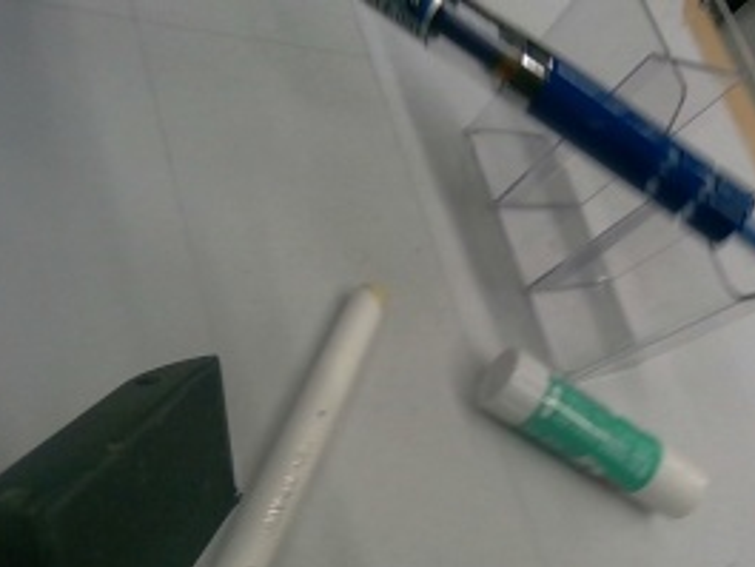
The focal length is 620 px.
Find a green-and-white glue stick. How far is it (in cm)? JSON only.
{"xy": [525, 394], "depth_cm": 21.6}
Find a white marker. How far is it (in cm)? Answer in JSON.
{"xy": [266, 528], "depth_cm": 16.5}
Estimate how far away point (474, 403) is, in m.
0.231
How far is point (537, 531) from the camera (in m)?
0.224
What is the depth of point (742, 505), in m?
0.291
